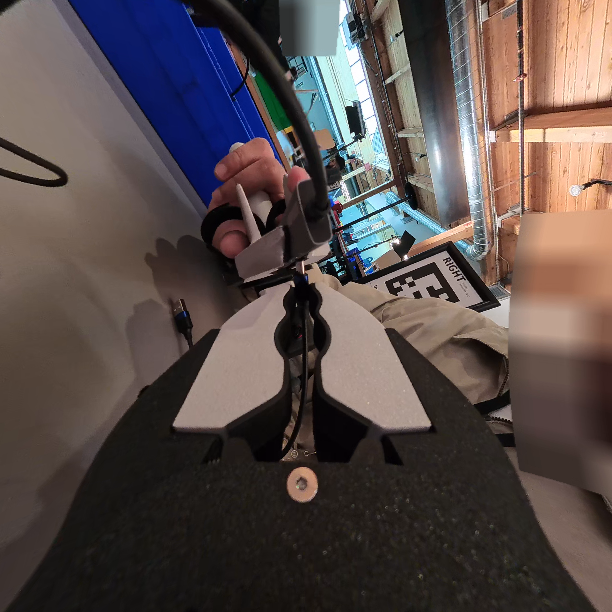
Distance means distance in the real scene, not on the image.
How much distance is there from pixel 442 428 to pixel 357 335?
0.038 meters

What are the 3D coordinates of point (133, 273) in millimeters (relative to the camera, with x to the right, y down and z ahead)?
(-138, -26, 205)

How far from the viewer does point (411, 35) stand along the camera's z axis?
322.0cm

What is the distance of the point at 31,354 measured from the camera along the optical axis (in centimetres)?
12.8

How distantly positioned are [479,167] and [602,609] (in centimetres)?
421.9

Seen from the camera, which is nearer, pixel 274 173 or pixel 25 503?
pixel 25 503

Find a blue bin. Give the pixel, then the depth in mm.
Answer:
(172,83), 283 mm

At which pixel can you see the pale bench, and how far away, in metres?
(66, 298), 0.152 metres

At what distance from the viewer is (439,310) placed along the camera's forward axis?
0.466 meters

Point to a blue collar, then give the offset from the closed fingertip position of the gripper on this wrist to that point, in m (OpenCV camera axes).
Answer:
(181,316), offset (-0.108, 0.019, 0.082)

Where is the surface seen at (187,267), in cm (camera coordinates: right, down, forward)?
(-12.6, -4.1, 27.3)

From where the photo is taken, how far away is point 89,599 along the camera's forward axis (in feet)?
0.121

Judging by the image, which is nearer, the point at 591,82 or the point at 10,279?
the point at 10,279

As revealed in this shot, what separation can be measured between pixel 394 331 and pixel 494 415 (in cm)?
36.2

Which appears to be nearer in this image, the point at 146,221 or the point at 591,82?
the point at 146,221

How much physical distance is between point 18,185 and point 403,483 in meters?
0.237

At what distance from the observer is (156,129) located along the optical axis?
1.028ft

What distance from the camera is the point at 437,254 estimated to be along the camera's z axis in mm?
763

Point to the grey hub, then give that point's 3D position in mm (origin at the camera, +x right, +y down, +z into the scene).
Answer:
(306,220), at (0, -30, 89)

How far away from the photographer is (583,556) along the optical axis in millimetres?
231

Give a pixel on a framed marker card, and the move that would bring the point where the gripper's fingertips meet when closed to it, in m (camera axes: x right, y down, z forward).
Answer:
(427,281), offset (0.349, -0.060, 0.592)

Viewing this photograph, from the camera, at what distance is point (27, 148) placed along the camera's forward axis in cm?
16.4

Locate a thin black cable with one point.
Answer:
(305,371)
